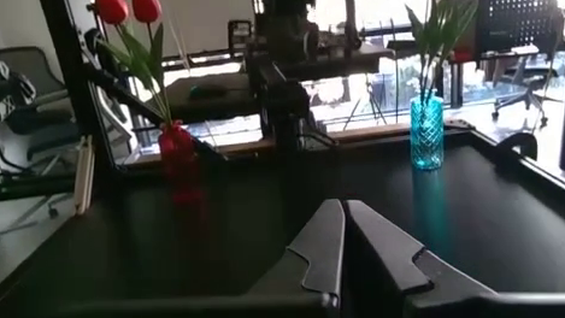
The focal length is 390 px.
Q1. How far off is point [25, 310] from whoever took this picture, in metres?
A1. approx. 0.457 metres

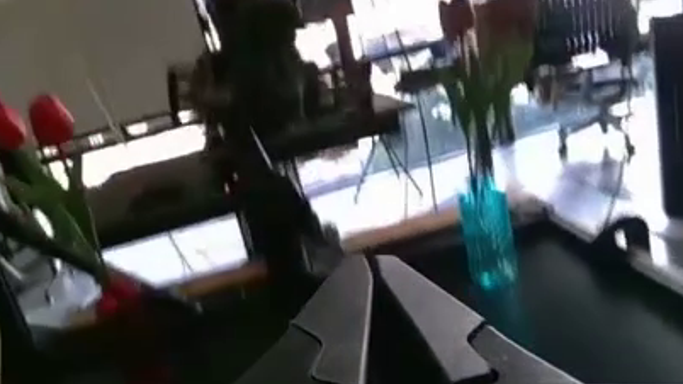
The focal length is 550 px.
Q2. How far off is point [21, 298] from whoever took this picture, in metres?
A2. approx. 0.694 metres

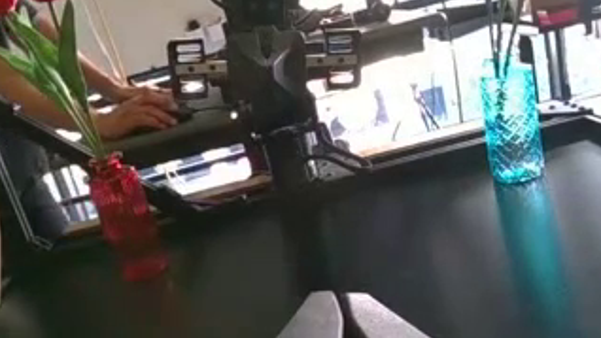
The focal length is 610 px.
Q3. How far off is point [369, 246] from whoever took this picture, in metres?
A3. approx. 0.591 metres

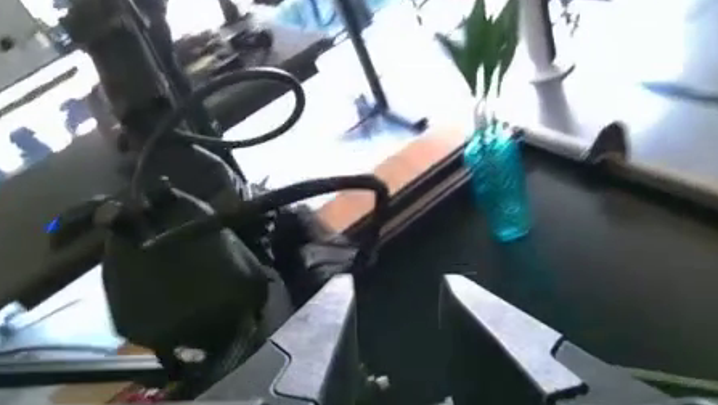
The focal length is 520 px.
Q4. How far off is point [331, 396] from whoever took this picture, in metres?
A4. approx. 0.066 metres

